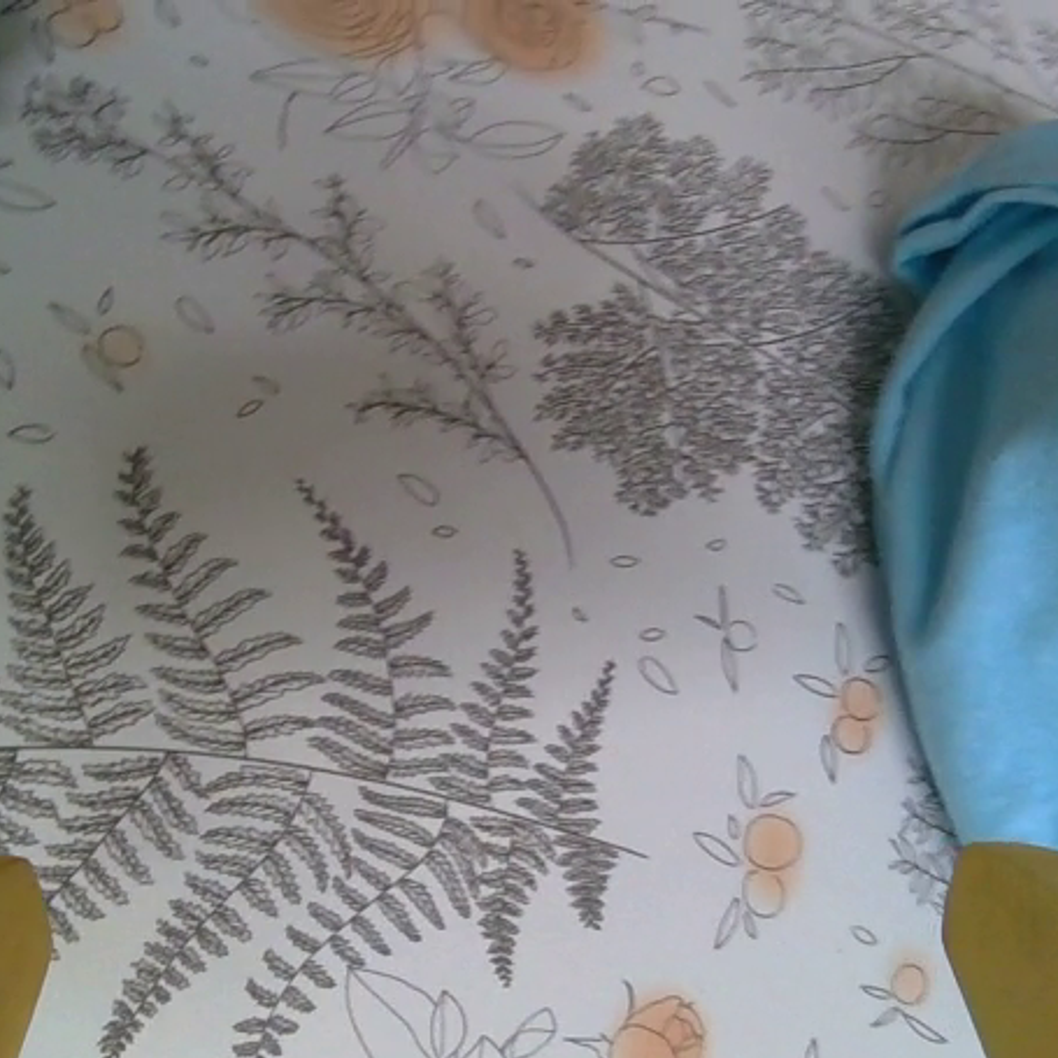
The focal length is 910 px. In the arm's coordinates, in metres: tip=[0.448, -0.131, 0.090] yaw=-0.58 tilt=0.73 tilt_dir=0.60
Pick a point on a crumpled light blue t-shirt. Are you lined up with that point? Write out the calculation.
Crumpled light blue t-shirt: at (1052, 535)
Where the gripper would land if it went straight down: (363, 835)
Offset right in the image ≈ 0.121 m
Offset up in the image ≈ 0.053 m
Image right, in the arm's axes = (cos(yaw), sin(yaw)) = (cos(-0.58), sin(-0.58)) = (0.836, -0.548)
Image up, in the arm's axes = (-sin(yaw), cos(yaw)) = (0.548, 0.836)
Move = offset right · image right + offset up · image up = 0.121 · (0.836, -0.548) + 0.053 · (0.548, 0.836) = (0.130, -0.022) m
New position = tip + move = (0.448, -0.131) + (0.130, -0.022) = (0.578, -0.153) m
Distance to move = √(0.130² + (-0.022)²) = 0.132 m
Lined up (within 0.02 m)? 0.132 ≥ 0.02, so no
